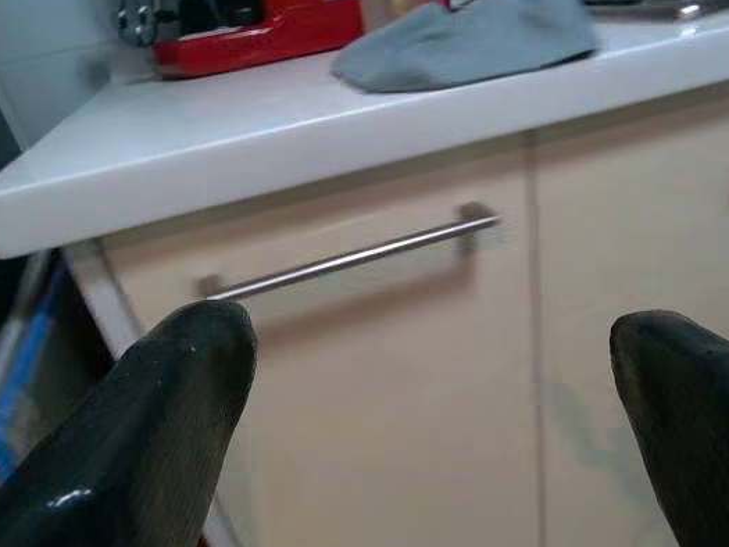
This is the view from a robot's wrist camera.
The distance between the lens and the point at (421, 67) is 34.6 cm.
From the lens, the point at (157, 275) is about 33.3 cm away.
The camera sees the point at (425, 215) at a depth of 36.8 cm.
